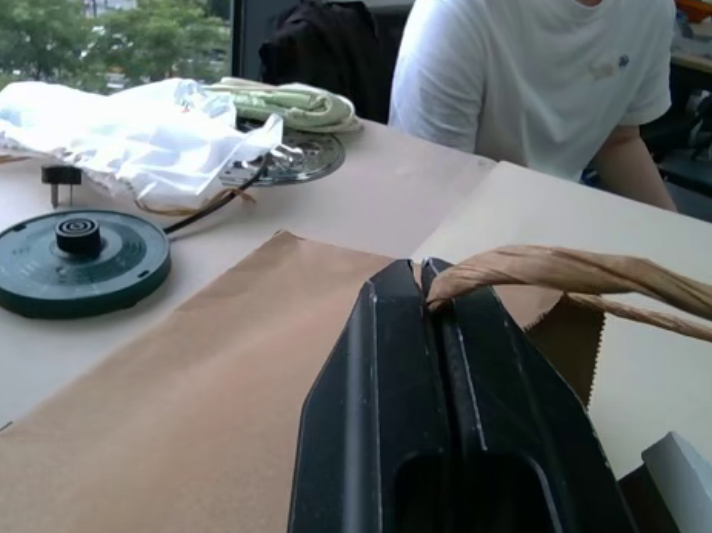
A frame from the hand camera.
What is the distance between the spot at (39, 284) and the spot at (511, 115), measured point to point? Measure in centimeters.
66.2 centimeters

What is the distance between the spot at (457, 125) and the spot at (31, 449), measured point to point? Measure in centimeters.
66.6 centimeters

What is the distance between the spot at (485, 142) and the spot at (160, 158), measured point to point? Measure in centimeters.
50.9 centimeters

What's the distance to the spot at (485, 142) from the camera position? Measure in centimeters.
85.2 centimeters

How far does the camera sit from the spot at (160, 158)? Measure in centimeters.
48.1 centimeters

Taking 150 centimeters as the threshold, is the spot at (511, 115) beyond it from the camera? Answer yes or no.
no

